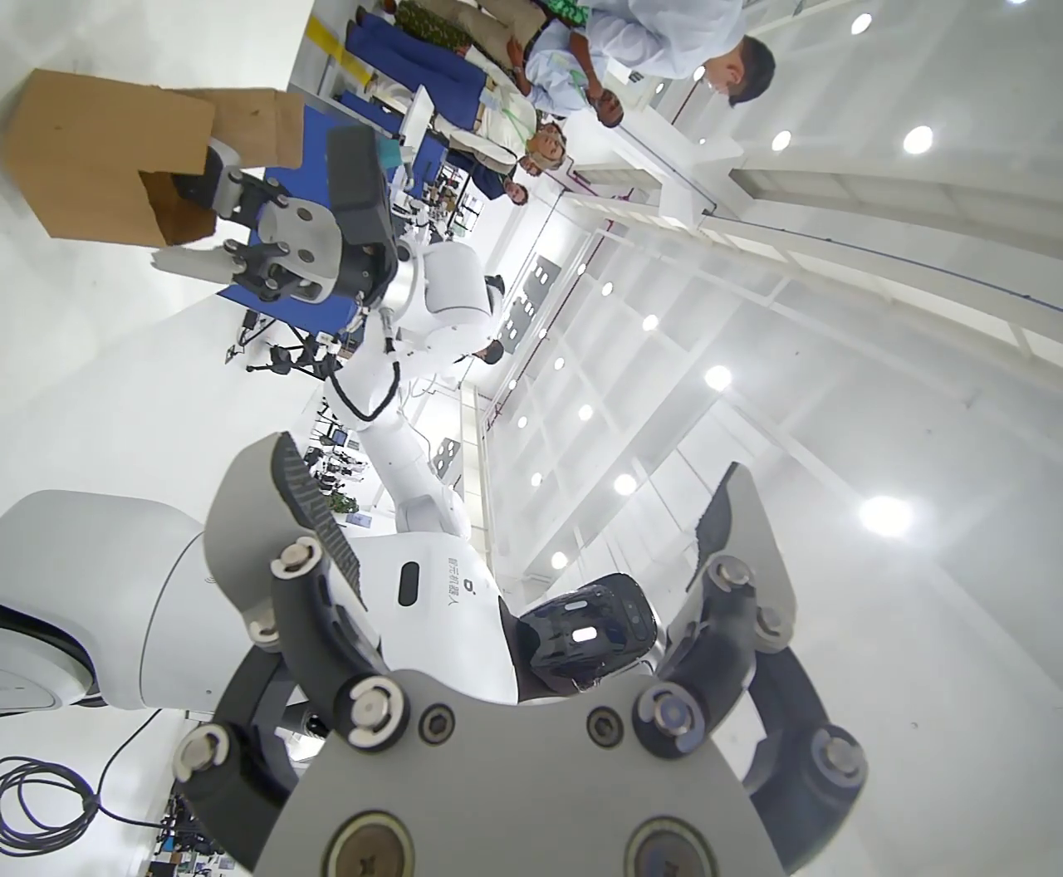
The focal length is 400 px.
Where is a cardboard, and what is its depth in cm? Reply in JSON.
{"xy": [97, 190], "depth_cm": 22.1}
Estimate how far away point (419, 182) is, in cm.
278.1
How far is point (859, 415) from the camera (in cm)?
394.2
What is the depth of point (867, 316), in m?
4.04
